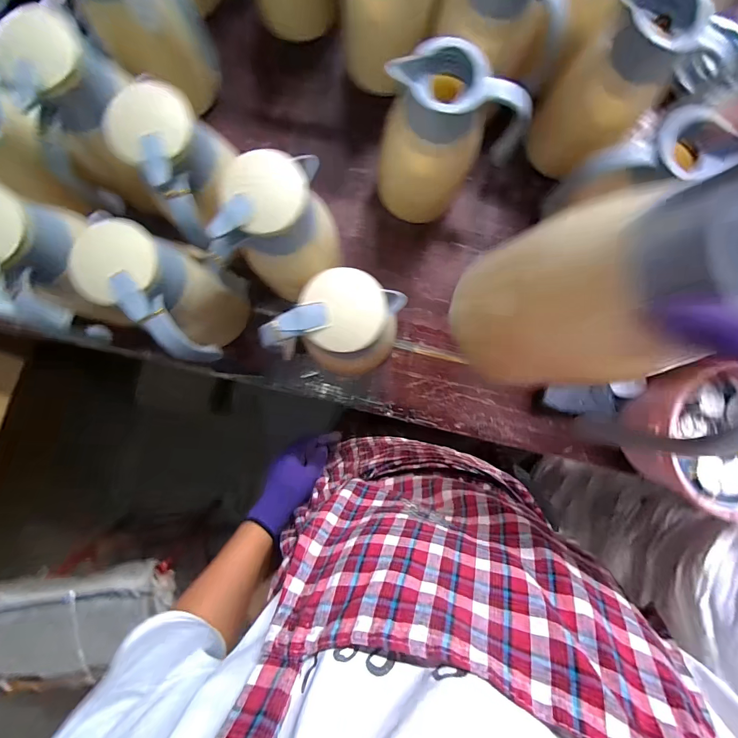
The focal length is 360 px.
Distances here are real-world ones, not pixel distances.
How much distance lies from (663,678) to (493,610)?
85 millimetres

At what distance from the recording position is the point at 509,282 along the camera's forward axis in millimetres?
308

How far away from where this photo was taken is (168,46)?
1.664ft

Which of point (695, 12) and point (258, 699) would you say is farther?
point (695, 12)

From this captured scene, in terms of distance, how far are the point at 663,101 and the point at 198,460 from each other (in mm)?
1717

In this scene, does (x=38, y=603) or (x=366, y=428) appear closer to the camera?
(x=38, y=603)

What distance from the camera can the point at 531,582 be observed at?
0.738ft

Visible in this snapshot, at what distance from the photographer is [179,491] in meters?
1.547

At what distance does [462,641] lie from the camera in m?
0.188

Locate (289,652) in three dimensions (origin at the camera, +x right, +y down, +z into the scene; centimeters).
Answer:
(-4.4, 15.6, 20.1)

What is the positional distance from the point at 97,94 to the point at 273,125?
270 millimetres

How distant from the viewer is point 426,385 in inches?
24.84

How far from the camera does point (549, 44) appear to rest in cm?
48.9

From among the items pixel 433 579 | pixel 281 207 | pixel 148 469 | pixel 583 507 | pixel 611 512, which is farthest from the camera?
pixel 148 469

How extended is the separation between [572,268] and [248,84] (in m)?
0.644

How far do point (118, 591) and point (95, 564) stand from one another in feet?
1.669

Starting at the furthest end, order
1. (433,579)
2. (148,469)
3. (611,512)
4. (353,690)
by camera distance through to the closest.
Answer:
1. (148,469)
2. (611,512)
3. (433,579)
4. (353,690)

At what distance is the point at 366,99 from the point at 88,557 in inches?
62.33

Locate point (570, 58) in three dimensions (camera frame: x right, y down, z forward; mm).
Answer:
(284, -438, 513)

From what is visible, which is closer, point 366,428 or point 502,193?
point 502,193

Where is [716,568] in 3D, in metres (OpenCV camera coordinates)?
(0.534, 0.307, 0.559)

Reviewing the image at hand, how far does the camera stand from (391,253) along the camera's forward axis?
0.633 metres

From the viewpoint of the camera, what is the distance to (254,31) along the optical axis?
62.1 cm
